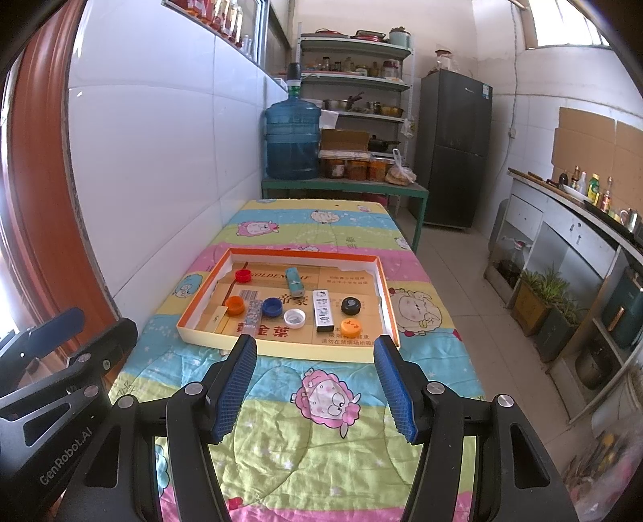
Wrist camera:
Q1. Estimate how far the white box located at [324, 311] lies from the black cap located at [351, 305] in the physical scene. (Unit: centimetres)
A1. about 4.4 cm

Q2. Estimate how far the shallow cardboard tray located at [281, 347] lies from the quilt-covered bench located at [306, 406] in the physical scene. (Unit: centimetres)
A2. about 7.8 cm

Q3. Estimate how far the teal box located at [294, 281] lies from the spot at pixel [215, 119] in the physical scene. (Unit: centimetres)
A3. about 49.4 cm

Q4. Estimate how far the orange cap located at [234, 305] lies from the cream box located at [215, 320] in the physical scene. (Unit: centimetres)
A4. about 4.6 cm

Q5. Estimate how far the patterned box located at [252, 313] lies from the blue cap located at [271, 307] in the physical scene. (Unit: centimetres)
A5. about 4.1 cm

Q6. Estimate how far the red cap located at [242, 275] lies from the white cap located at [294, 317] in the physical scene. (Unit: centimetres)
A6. about 14.5 cm

